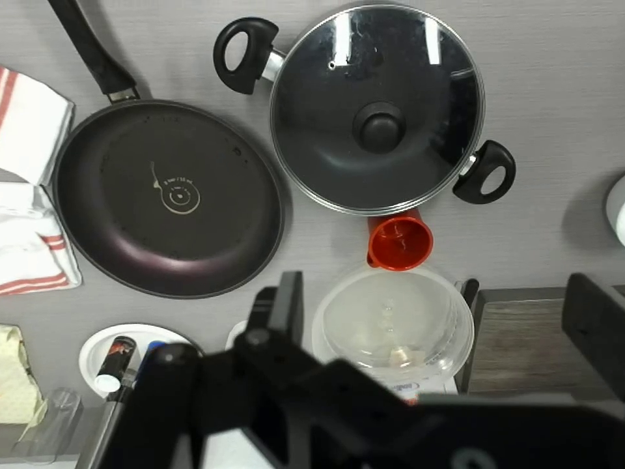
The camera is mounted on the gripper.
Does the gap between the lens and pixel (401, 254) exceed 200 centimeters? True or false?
False.
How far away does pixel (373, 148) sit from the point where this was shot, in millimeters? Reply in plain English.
Pixel (373, 148) is at a depth of 518 millimeters.
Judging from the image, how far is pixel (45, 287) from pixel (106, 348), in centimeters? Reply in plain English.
Between pixel (45, 287) and pixel (106, 348), the distance is 16.1 centimeters.
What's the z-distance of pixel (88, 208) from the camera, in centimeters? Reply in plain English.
Measured from the camera, pixel (88, 208) is 71.0 centimeters away.
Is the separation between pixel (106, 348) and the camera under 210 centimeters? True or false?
True.
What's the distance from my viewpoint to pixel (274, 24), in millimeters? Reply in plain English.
From the viewpoint of this photo, pixel (274, 24) is 532 millimeters away.
